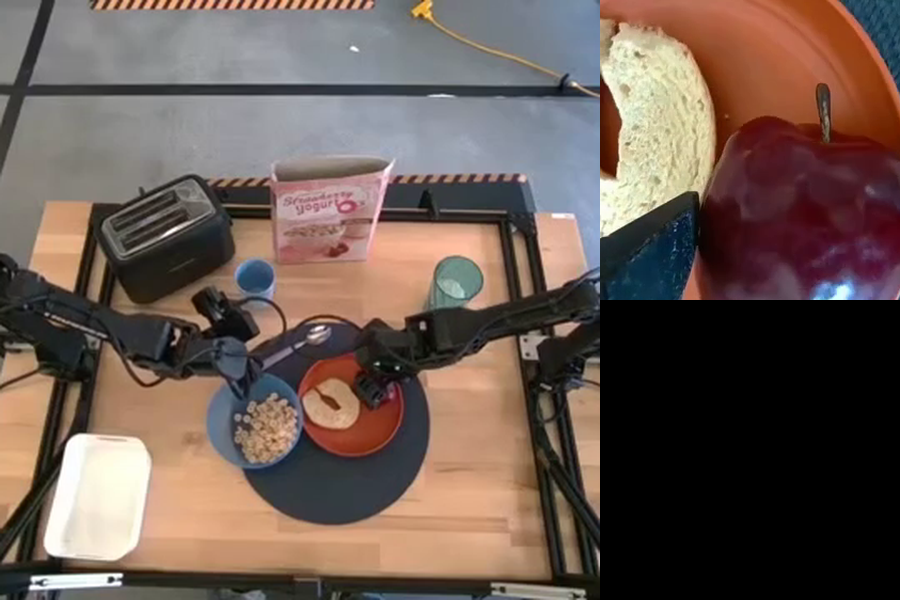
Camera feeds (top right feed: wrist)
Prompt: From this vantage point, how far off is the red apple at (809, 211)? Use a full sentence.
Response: Looking through the camera, the red apple at (809, 211) is about 8.4 centimeters away.

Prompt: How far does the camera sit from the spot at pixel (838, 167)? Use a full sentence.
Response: The distance from the camera to the spot at pixel (838, 167) is 8.8 centimeters.

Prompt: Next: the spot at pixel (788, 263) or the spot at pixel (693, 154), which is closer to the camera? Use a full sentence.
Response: Looking at the spot at pixel (788, 263) and the spot at pixel (693, 154), the camera sits closer to the spot at pixel (788, 263).

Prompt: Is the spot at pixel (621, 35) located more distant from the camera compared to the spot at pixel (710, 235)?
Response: Yes.

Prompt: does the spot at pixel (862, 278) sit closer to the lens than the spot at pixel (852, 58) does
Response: Yes.

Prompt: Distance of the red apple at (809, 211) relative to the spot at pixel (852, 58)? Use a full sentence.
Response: Measured point to point, the spot at pixel (852, 58) and the red apple at (809, 211) are 6.0 centimeters apart.

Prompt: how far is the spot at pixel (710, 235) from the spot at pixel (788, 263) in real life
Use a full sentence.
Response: Between the spot at pixel (788, 263) and the spot at pixel (710, 235), the distance is 2.4 centimeters.

